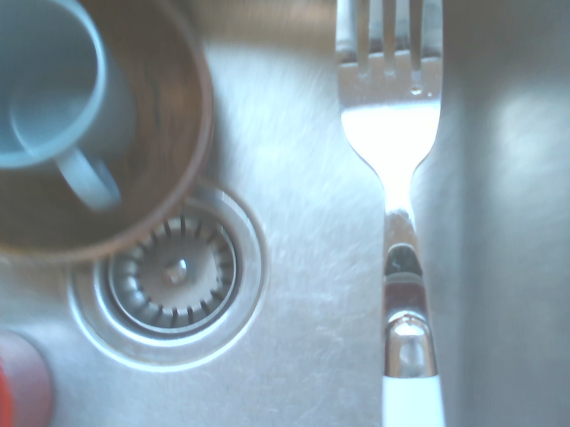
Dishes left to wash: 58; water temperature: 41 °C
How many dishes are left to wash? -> 58 dishes
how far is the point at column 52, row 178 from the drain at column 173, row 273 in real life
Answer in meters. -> About 0.09 m.
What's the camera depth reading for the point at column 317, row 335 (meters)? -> About 0.34 m.
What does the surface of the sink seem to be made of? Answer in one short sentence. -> It seems to be made of brushed metal, probably stainless steel.
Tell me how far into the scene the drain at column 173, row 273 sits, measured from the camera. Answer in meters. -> About 0.37 m.
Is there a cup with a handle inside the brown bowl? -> Yes, there is.
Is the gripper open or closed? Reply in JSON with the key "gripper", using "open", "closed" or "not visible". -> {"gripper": "not visible"}
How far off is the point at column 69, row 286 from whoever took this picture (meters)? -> About 0.35 m.
